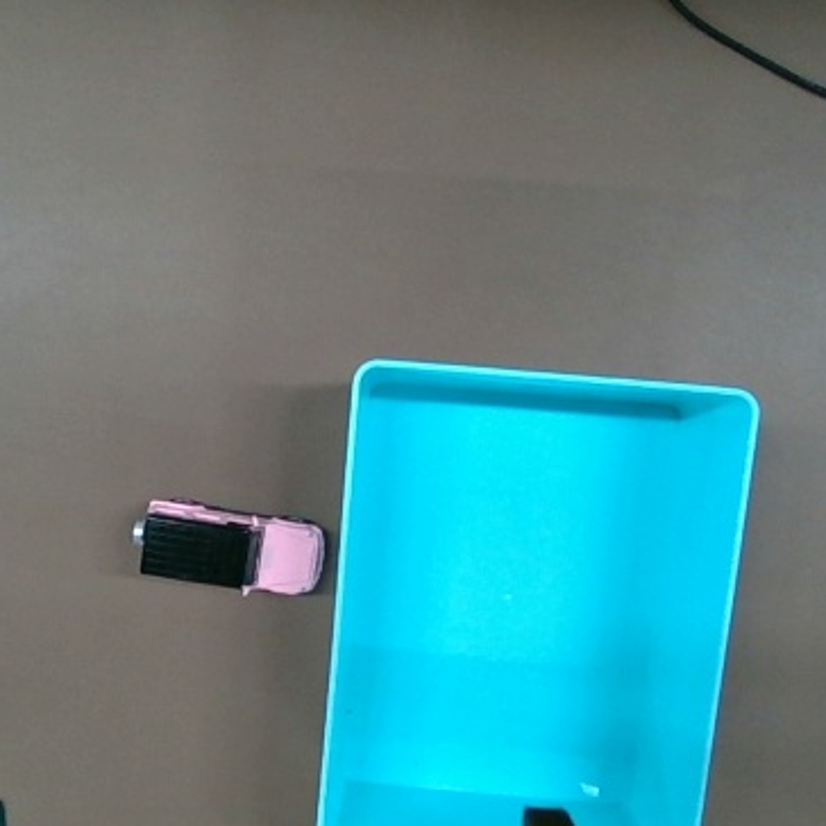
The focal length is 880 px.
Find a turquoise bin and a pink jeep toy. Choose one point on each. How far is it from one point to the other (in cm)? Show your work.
Turquoise bin: at (543, 523), depth: about 62.7 cm
Pink jeep toy: at (191, 541), depth: about 59.6 cm
Difference across the image: about 24.6 cm
Depth difference = 62.7 - 59.6 = 3.1 cm
Distance = sqrt(difference across the image^2 + depth difference^2) = sqrt(24.6^2 + 3.1^2) = 24.8 cm
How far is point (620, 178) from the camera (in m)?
0.60
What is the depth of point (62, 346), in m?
0.63
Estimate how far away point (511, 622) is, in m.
0.64
